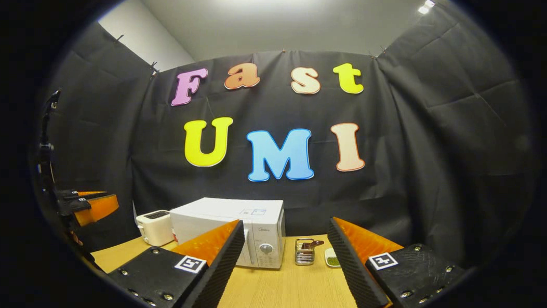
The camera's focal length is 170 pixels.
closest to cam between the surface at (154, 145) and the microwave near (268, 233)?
The microwave near (268, 233).
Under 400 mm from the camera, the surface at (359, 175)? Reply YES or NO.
NO.
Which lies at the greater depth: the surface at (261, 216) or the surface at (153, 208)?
The surface at (153, 208).
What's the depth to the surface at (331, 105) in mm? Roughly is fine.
About 887 mm.
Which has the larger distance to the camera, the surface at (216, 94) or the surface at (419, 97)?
The surface at (216, 94).
